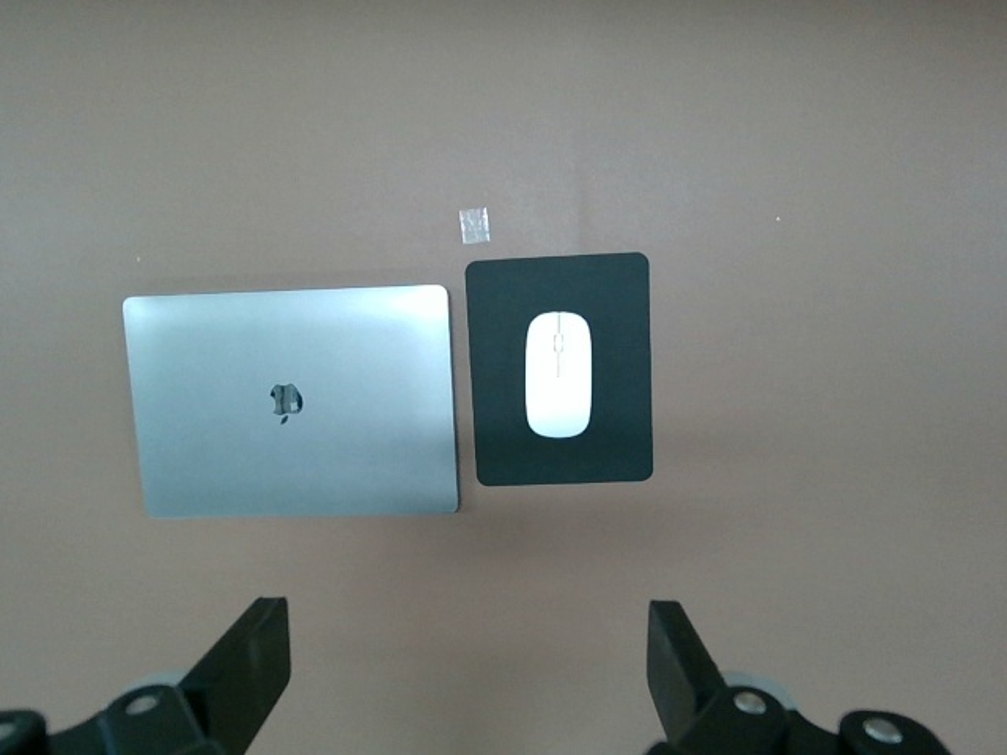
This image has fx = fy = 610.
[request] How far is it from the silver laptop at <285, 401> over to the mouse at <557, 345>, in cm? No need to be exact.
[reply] roughly 26 centimetres
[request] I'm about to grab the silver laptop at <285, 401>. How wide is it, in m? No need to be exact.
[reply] Looks like 0.21 metres.
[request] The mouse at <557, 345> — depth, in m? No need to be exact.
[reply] The mouse at <557, 345> sits about 0.55 metres away.
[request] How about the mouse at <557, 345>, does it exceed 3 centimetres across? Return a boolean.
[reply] true
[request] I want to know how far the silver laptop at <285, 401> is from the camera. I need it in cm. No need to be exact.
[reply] Maybe 56 centimetres.
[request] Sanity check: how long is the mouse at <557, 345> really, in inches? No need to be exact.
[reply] I make the mouse at <557, 345> about 5 inches.
